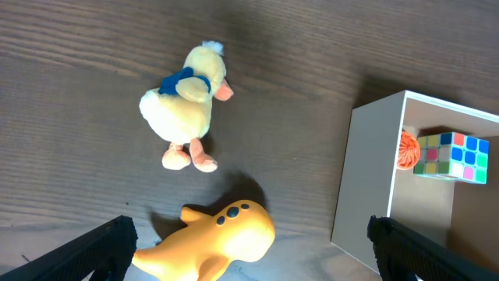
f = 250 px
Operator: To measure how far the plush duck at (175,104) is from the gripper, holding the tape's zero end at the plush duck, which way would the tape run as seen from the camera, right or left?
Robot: right
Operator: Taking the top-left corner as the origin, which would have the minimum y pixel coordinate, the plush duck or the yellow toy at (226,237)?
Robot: the plush duck
